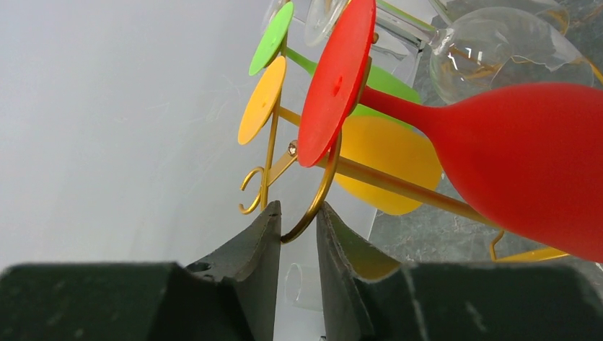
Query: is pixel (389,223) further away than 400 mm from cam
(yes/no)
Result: yes
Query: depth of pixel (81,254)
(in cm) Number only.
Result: 54.0
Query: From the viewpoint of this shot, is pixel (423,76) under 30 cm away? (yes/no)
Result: no
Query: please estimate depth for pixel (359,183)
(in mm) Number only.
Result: 268
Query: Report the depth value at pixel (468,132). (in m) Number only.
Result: 0.140
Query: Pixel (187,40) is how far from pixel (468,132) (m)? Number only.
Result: 0.560
